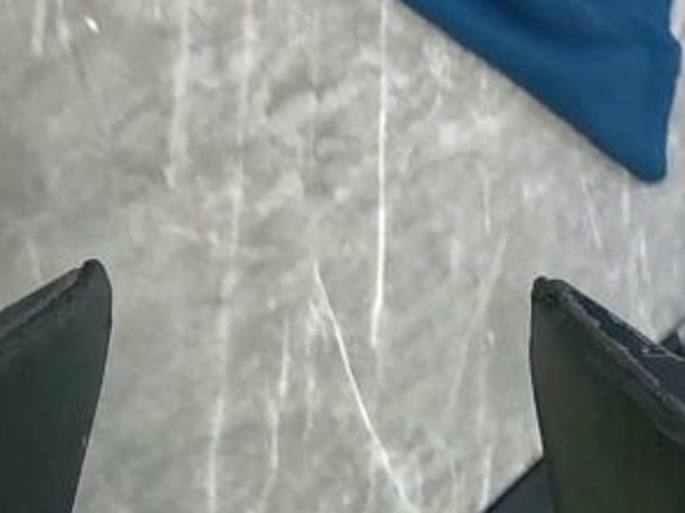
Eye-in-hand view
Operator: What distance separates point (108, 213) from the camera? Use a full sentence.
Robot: The photo places point (108, 213) at a depth of 0.297 metres.
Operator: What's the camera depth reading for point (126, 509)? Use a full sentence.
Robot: From where the picture was taken, point (126, 509) is about 0.304 metres away.
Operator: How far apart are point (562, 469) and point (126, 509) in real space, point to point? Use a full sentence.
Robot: The segment joining point (562, 469) and point (126, 509) has a length of 0.209 metres.
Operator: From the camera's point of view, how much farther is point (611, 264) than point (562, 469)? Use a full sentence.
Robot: Point (611, 264) is more remote from the camera than point (562, 469) by 0.401 metres.
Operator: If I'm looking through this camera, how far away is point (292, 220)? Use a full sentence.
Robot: Seen from the camera, point (292, 220) lies at a depth of 0.353 metres.
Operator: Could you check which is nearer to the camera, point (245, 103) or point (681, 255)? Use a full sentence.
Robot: In the comparison between point (245, 103) and point (681, 255), the closer to the camera is point (245, 103).
